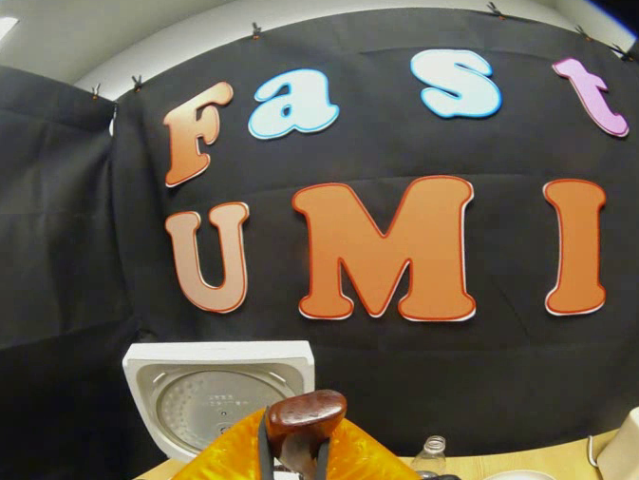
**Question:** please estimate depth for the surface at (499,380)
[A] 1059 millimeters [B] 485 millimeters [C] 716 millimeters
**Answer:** B

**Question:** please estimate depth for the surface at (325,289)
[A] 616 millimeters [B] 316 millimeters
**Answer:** A

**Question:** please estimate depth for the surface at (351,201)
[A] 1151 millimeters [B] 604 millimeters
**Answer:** B

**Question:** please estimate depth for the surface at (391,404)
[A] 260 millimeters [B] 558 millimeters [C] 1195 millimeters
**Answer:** B

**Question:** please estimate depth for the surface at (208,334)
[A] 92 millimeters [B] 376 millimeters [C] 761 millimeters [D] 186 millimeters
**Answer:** C

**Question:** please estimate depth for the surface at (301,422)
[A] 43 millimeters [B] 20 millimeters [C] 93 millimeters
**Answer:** C

